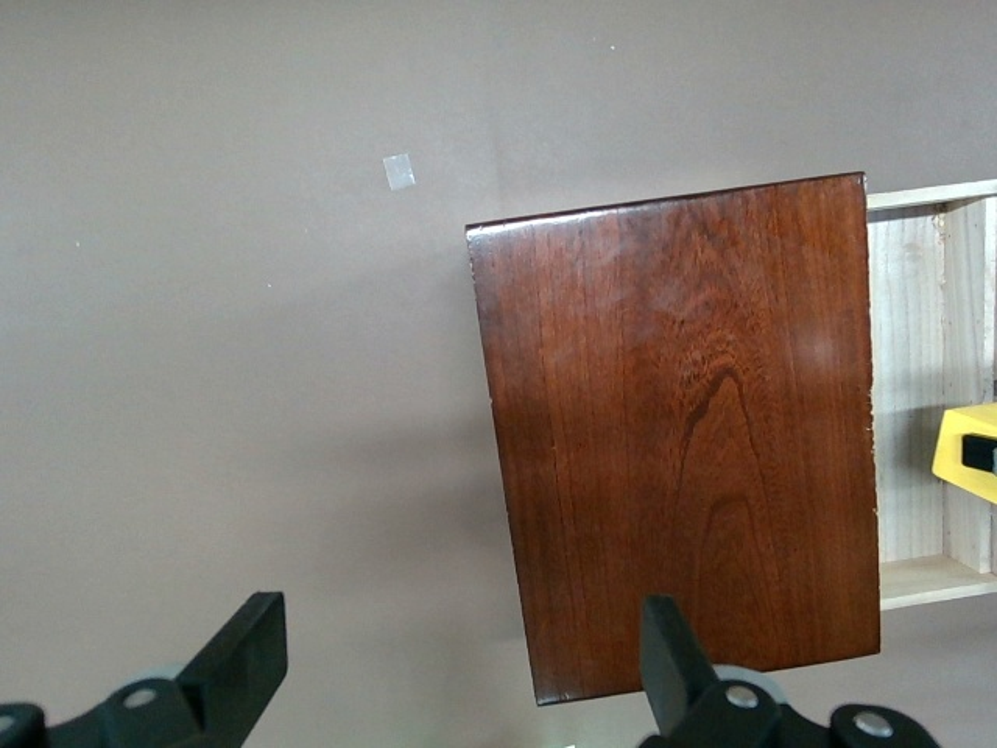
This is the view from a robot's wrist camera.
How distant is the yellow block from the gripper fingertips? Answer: Distance is 44.2 centimetres.
